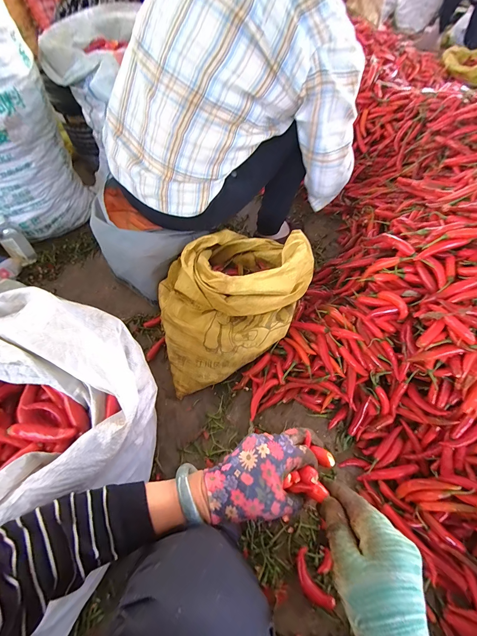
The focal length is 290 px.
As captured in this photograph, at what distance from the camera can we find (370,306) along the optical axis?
2.137 ft

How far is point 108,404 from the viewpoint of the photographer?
38.9 centimetres

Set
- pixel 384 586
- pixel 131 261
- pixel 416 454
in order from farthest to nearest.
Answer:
pixel 131 261 > pixel 416 454 > pixel 384 586

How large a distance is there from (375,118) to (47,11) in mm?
1828

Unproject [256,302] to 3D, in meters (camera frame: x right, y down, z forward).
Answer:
(0.040, -0.034, 0.646)

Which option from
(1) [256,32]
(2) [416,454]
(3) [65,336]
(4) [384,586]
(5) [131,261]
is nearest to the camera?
(4) [384,586]

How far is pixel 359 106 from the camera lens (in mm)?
1054

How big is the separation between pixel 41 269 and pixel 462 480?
1.247 metres

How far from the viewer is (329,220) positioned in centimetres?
108.8

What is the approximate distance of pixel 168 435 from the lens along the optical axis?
0.688 m

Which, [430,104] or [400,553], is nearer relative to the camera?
[400,553]

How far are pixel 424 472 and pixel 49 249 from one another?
48.56 inches

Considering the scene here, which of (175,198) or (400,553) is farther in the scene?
(175,198)

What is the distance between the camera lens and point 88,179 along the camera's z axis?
1.348 meters

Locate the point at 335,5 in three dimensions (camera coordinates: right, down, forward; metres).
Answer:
(0.171, -0.552, 0.518)

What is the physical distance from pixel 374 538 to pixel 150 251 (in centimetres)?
67.1

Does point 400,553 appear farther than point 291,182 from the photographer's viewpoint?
No

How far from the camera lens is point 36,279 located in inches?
38.69

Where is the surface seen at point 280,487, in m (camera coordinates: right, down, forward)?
(0.042, 0.170, 0.294)

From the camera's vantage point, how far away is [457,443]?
0.540 m

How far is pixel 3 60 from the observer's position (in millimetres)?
689

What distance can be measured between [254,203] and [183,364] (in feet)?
2.273

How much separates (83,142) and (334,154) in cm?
107.3
